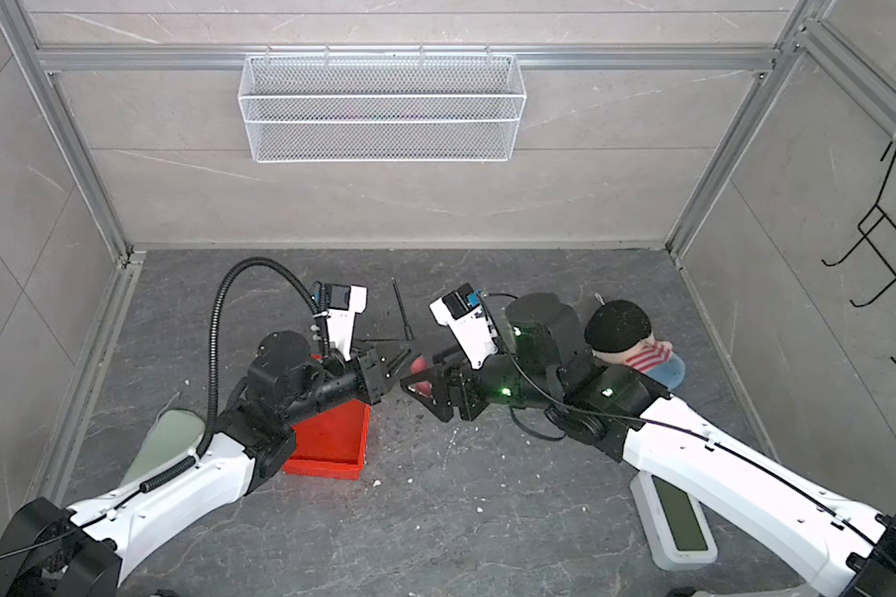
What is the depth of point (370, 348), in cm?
68.9
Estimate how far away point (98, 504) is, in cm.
47.7
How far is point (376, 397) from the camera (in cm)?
68.2
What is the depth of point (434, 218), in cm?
121.0
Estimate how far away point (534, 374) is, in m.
0.62
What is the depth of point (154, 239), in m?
1.26
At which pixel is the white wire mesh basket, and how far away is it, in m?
(465, 113), 0.908 m
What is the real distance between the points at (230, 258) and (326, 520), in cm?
59.6
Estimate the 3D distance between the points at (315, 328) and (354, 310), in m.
0.05
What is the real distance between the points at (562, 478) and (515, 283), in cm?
40.6
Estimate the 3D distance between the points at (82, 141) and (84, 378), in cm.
43.7
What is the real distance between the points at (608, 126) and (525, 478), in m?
0.64
